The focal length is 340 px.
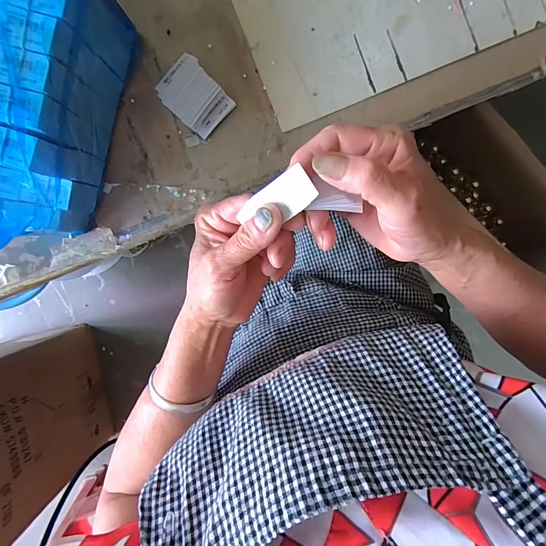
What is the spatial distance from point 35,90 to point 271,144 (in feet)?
0.525

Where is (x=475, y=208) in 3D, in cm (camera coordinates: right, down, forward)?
(52.1, -16.5, 86.4)

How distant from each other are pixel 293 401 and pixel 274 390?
0.018m

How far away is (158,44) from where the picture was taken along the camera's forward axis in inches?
10.78

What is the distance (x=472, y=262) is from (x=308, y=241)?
20.1 centimetres

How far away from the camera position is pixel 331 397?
0.634ft

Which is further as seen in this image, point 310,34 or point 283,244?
point 310,34

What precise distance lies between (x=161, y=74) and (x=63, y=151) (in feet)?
0.348

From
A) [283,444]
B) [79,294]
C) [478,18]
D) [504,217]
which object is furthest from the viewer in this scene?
[79,294]

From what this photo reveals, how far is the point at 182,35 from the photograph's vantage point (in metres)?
0.273

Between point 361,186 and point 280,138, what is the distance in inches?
4.89

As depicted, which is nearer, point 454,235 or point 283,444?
point 283,444

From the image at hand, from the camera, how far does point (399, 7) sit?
0.876 ft

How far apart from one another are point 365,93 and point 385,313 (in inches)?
8.13

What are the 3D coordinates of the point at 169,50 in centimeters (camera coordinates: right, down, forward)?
(-8.5, -18.1, 27.4)

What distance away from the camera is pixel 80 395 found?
2.882ft

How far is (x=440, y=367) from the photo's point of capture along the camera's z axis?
205 millimetres

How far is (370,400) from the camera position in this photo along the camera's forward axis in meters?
0.186

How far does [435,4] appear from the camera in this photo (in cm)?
26.7

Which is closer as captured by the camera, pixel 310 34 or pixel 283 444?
pixel 283 444

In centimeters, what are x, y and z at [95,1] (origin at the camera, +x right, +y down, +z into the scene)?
(-11.8, -18.1, 22.4)

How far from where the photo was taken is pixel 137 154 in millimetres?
280

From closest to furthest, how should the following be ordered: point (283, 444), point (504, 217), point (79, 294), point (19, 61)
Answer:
1. point (283, 444)
2. point (19, 61)
3. point (504, 217)
4. point (79, 294)
